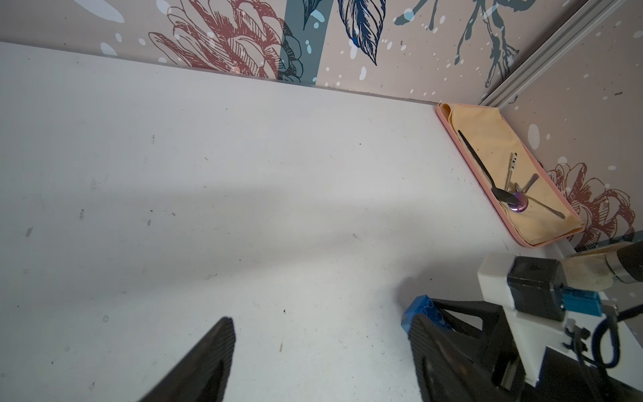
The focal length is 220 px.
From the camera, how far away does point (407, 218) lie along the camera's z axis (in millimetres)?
385

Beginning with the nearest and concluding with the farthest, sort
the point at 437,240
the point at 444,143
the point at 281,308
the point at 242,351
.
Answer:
the point at 242,351 → the point at 281,308 → the point at 437,240 → the point at 444,143

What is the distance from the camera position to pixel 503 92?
66.6cm

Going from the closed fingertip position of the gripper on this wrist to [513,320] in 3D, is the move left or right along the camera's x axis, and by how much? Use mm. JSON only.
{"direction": "right", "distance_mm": 144}

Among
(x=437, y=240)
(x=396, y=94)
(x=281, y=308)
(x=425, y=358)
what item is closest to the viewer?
(x=425, y=358)

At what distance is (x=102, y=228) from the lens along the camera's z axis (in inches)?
9.48

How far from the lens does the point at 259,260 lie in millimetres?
276

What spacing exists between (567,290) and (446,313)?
0.117m

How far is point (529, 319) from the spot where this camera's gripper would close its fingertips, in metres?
0.169

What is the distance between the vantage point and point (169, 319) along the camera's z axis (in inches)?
8.81

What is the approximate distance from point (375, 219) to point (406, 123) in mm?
270

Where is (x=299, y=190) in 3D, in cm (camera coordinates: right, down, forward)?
(-3.1, -0.9, 34.3)

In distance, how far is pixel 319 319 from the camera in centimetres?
26.7

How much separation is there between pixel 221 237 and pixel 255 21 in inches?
14.09

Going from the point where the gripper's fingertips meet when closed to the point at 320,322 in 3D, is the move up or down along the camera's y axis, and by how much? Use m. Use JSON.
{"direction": "down", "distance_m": 0.088}

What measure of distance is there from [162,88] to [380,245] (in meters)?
0.406

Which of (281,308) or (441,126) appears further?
(441,126)

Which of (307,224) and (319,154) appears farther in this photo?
(319,154)

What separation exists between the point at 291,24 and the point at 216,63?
0.157 metres

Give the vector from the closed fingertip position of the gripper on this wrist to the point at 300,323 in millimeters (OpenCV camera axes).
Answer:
(-23, 85, 164)

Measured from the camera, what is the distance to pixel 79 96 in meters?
0.301

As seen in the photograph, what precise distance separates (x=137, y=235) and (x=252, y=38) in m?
0.363

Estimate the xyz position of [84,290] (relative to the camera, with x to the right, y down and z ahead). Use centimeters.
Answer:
(-22.4, 8.4, 21.4)

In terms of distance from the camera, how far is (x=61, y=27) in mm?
334

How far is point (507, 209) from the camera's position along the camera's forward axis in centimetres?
47.5

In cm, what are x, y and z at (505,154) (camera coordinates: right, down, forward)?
(48.3, -10.3, 58.6)

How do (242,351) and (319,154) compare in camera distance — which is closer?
(242,351)
